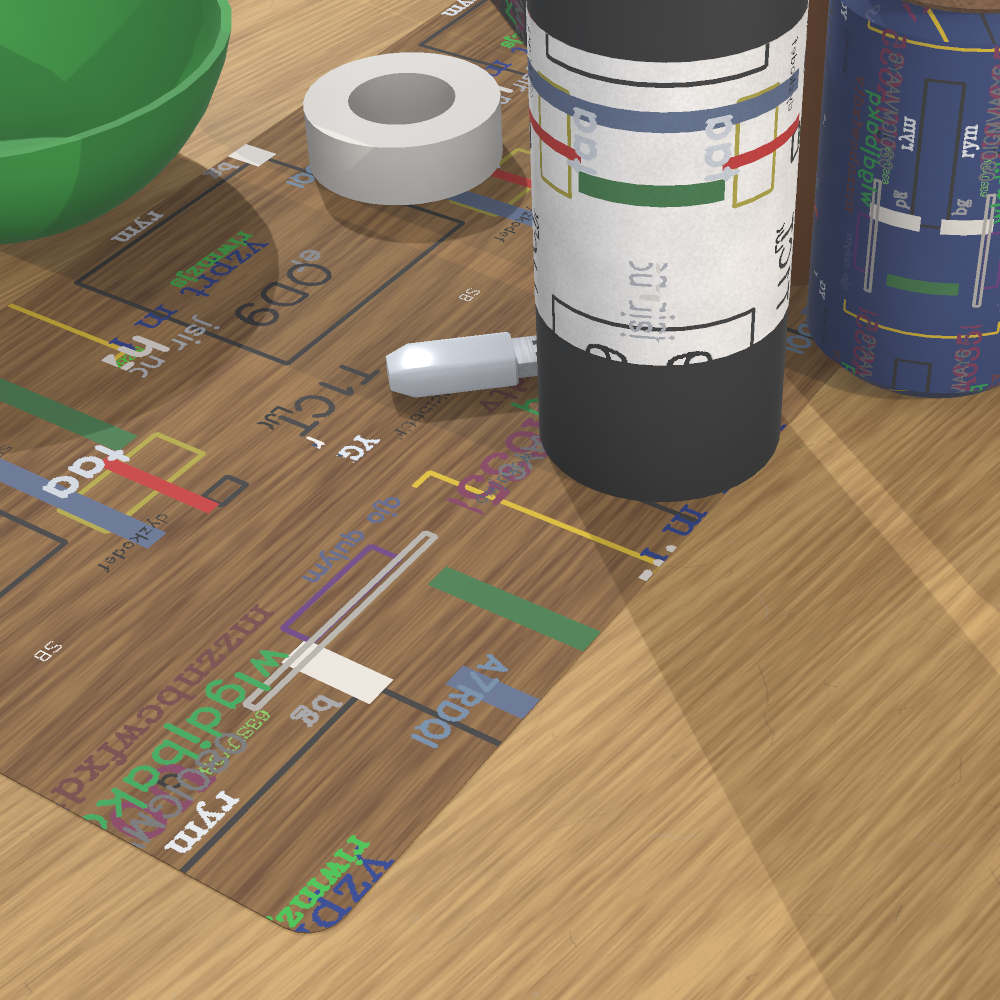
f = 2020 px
**How far off is the plug located at [461, 364] from whoever took this picture?**
It's roughly 51.2 centimeters from the lens.

**Distance of the point at [497, 888] relative to the plug located at [461, 364]?**
Around 16.3 centimeters.

**Need to know if the point at [182, 394] is further from the camera than the point at [497, 888].**
Yes

**Report the depth value at the point at [363, 107].**
Depth: 61.3 centimeters.

**What's the distance from my viewpoint to the point at [864, 577]?**
Roughly 45.8 centimeters.

**Could you estimate how far the point at [908, 413] is from the camera?**
Approximately 50.4 centimeters.

**Please give distance of the point at [610, 187] from the point at [908, 413].**
Roughly 11.8 centimeters.

**Tell me the distance from the viewpoint to the point at [554, 117].**
That's 42.9 centimeters.

